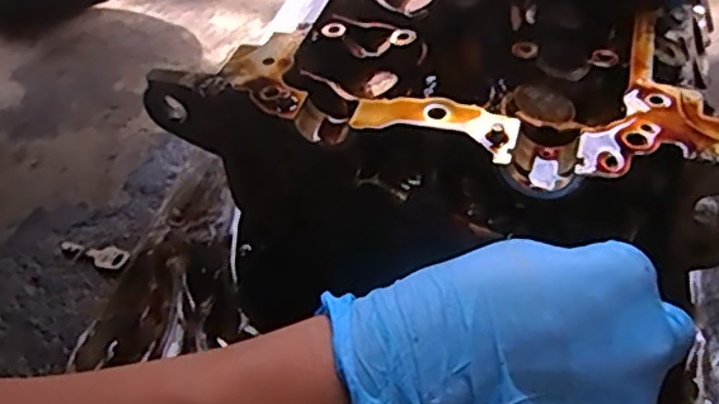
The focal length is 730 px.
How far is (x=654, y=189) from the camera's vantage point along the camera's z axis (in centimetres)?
31.8

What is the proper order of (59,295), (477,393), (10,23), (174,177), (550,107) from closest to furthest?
1. (477,393)
2. (550,107)
3. (59,295)
4. (174,177)
5. (10,23)

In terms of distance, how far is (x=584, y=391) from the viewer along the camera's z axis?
227 mm

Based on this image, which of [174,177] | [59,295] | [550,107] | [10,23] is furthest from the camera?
[10,23]

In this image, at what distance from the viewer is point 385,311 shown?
0.233m

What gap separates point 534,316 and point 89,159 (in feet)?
1.200

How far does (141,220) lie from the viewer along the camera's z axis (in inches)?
17.81

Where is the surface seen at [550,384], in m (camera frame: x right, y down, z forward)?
(0.059, 0.056, 0.227)

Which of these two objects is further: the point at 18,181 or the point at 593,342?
the point at 18,181

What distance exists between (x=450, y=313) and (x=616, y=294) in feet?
0.174

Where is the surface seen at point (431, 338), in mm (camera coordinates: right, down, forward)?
(22, 42, 226)

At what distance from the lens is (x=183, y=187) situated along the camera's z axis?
1.539 feet

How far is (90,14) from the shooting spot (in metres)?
0.640

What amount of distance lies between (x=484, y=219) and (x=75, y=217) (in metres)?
0.256

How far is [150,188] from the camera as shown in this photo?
18.57 inches

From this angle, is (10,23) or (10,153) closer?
(10,153)

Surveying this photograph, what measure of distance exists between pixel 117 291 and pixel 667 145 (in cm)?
29.9

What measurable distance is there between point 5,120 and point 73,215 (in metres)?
0.132

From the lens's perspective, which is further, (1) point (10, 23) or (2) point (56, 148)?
(1) point (10, 23)

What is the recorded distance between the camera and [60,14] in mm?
652

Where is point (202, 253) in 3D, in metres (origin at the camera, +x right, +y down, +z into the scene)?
(-0.092, 0.030, 0.427)

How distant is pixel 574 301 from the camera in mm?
231

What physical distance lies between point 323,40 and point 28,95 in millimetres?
291
